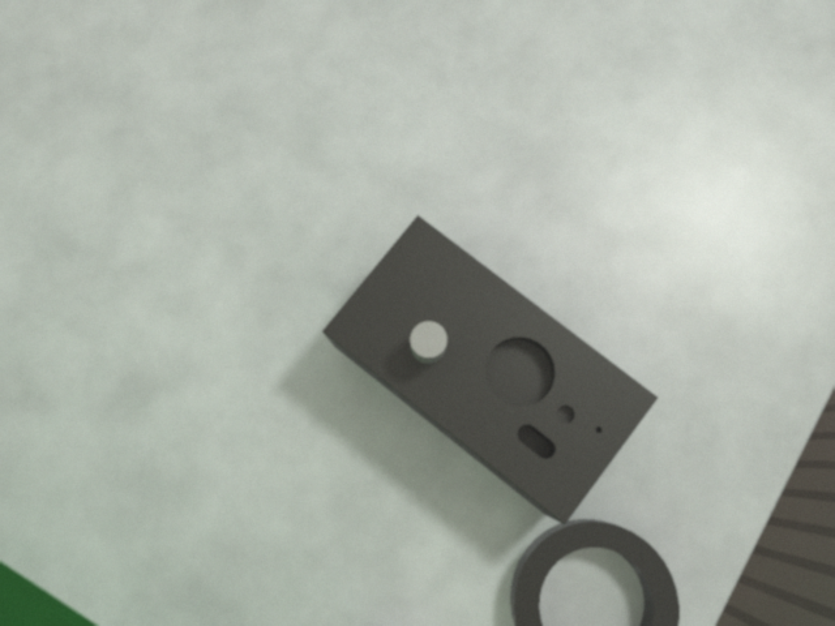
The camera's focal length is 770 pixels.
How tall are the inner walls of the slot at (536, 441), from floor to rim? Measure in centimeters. 2.1 cm
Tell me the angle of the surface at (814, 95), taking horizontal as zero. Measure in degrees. 0°
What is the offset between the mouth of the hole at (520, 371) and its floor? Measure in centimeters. 1.3 cm
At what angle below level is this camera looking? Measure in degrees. 80°
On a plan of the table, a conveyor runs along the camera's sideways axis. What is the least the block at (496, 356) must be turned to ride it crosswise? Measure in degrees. 50°
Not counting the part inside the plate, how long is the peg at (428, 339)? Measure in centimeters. 3.0 cm
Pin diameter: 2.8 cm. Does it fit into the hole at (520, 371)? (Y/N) Y
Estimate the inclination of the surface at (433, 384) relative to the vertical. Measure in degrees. 90°
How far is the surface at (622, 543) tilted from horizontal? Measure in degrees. 0°
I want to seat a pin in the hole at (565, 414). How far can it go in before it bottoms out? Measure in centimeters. 0.7 cm
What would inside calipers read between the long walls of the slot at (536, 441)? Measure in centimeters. 1.3 cm
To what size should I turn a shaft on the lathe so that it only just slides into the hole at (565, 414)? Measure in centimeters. 1.2 cm
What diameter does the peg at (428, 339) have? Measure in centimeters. 2.2 cm
